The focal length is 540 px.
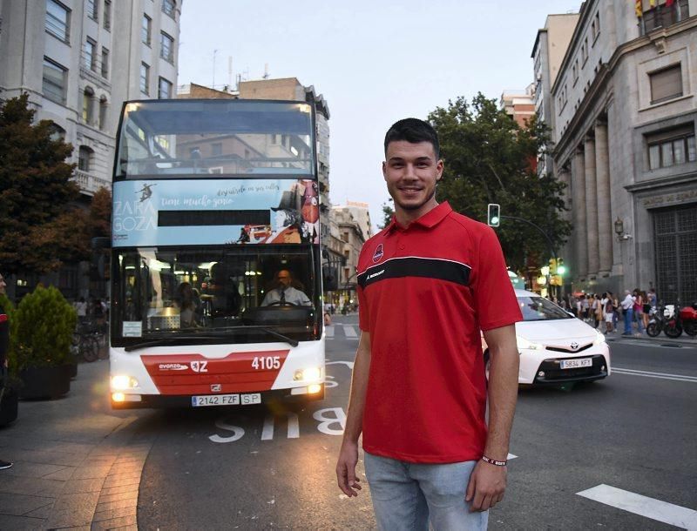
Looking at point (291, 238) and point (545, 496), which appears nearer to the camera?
point (545, 496)

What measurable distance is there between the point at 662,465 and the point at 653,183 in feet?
84.9

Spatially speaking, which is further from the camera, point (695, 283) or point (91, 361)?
point (695, 283)

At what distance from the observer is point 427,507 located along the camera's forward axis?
78.8 inches

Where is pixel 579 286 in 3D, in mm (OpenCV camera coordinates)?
(17028, 1571, 39531)

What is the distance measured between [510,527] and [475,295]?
2.45 meters

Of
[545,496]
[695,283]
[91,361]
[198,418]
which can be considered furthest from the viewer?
[695,283]

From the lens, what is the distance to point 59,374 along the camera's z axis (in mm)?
8734

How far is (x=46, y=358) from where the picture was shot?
8.76 meters

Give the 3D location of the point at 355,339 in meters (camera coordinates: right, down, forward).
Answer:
(0.27, 3.04, 21.91)

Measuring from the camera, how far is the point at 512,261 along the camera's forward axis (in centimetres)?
3809

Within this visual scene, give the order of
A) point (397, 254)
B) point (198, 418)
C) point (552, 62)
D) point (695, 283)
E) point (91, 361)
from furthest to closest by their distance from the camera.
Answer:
1. point (552, 62)
2. point (695, 283)
3. point (91, 361)
4. point (198, 418)
5. point (397, 254)

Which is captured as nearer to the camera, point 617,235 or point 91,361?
point 91,361

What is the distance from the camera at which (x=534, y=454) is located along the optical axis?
17.1 feet

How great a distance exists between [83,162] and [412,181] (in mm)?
30552

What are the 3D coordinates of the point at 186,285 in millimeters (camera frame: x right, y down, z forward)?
(-1924, 233, 6395)

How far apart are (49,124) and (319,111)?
188 ft

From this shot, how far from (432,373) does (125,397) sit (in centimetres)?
526

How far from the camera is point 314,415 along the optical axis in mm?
7258

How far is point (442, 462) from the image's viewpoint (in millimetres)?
1754

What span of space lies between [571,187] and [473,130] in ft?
42.8

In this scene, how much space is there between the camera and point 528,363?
7.99 meters

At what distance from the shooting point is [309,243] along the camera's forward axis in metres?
6.74
